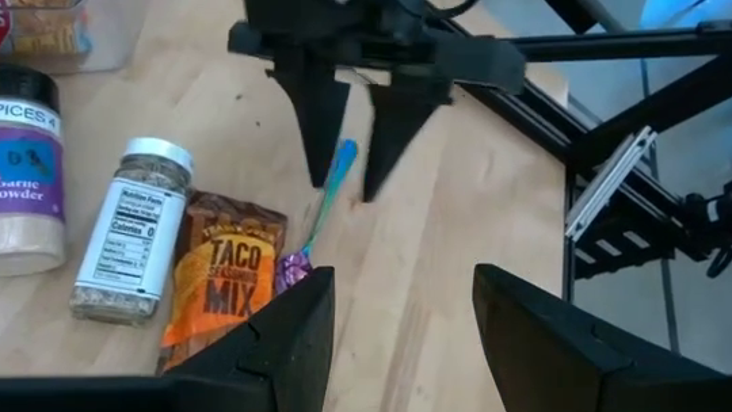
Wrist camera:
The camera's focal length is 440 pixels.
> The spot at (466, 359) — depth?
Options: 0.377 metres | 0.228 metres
0.377 metres
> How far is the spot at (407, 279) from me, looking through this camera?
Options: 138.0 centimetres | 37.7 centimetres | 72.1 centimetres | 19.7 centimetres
37.7 centimetres
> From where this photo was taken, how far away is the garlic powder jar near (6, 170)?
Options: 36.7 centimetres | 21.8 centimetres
21.8 centimetres
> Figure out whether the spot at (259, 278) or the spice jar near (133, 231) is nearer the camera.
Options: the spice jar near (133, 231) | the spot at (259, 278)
the spice jar near (133, 231)
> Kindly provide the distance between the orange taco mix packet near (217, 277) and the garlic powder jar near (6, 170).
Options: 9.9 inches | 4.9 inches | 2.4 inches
4.9 inches
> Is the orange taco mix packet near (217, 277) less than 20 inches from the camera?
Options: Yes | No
Yes
